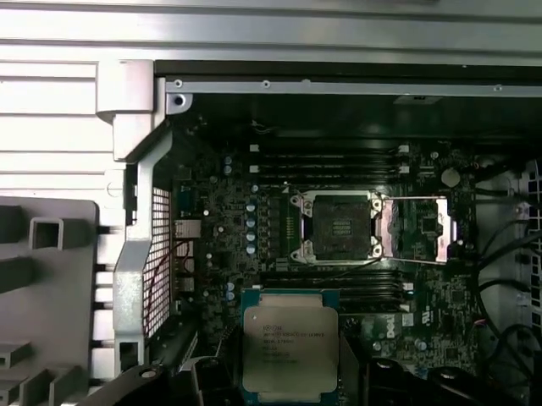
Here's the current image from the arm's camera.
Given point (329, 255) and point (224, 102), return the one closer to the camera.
point (224, 102)
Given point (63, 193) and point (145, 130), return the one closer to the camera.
point (145, 130)
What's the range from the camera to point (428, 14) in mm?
365
